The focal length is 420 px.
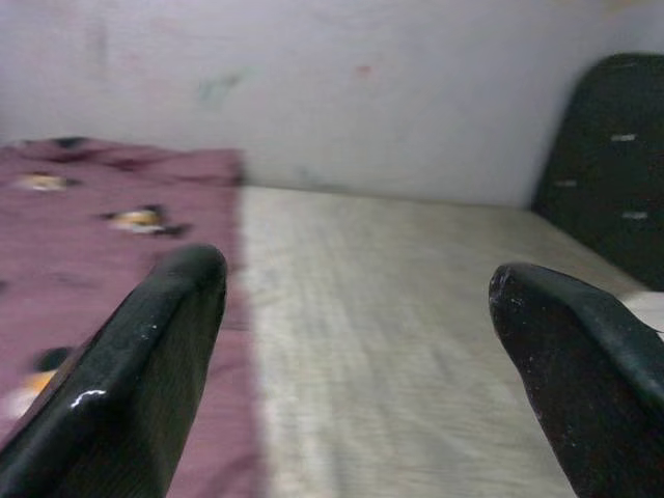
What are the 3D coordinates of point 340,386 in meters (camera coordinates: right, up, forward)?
(0.010, -0.213, 0.653)

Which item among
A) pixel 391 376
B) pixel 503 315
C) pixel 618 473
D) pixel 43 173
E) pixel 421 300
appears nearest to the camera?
pixel 618 473

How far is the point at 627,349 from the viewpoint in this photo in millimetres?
63

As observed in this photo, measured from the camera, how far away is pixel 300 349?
2.336 feet

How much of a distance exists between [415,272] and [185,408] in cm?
96.3

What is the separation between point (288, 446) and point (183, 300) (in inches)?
20.96

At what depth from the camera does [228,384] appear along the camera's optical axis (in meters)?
0.601

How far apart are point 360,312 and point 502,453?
1.131 feet

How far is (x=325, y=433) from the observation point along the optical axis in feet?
1.880

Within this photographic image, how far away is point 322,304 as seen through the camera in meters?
0.835

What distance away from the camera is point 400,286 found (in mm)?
944

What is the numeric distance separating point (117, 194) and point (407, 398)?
2.848 ft

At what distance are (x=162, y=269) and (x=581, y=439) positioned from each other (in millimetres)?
81

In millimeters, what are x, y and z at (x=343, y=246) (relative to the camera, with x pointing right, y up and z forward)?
(24, 6, 1072)

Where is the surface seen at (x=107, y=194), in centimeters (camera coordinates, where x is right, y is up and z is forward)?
(-57.3, 13.7, 106.3)

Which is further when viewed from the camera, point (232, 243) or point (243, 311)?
point (232, 243)

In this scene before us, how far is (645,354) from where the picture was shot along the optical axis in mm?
62

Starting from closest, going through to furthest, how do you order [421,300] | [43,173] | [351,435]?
[351,435]
[421,300]
[43,173]

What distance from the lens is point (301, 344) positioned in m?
0.720

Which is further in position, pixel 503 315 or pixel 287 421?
pixel 287 421

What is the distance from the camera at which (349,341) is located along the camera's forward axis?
750 mm

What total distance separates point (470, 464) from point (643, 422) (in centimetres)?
59.0

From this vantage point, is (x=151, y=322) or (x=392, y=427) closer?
(x=151, y=322)
